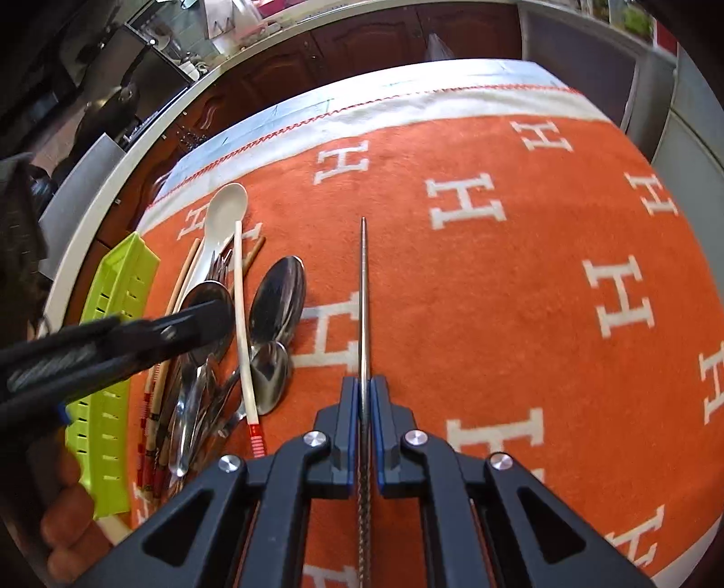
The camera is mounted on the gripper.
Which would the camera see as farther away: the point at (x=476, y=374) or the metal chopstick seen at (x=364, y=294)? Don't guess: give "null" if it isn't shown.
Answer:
metal chopstick seen at (x=364, y=294)
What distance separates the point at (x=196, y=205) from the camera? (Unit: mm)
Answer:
265
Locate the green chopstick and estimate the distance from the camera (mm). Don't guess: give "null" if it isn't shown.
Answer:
null
